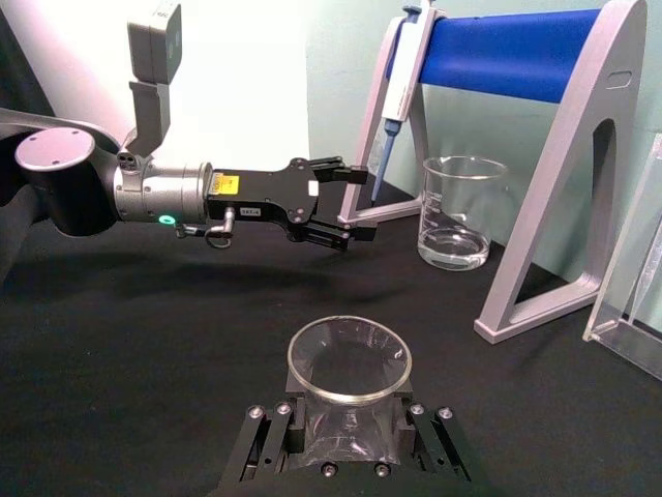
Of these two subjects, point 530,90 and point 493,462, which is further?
point 530,90

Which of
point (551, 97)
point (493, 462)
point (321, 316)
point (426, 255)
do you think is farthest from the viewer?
point (426, 255)

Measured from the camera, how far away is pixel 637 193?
30.9cm

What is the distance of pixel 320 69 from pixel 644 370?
862 millimetres

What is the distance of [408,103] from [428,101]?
7.37 inches

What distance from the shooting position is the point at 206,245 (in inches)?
21.69

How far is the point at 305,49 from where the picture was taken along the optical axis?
1010 millimetres

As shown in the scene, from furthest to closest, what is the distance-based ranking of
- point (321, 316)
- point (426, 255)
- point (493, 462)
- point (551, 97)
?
1. point (426, 255)
2. point (321, 316)
3. point (551, 97)
4. point (493, 462)

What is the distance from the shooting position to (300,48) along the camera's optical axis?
3.300ft

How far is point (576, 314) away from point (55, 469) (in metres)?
0.460

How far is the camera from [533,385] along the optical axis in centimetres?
32.5

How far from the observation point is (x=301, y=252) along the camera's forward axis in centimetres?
53.1

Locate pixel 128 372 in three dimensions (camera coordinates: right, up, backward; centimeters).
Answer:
(-17.0, -10.5, -34.4)

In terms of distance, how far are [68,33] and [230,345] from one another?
83.3 cm

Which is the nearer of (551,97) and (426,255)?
(551,97)

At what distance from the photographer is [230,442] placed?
0.282 metres

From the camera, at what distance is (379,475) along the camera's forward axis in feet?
0.322

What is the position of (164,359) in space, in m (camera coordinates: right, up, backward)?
(-0.143, -0.098, -0.356)

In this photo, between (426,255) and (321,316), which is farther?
(426,255)

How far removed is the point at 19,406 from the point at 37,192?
0.170 metres

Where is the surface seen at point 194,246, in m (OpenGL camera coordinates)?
(-0.180, 0.002, -0.549)

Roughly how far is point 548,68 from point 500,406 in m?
0.271

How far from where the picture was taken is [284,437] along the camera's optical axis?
0.415 ft
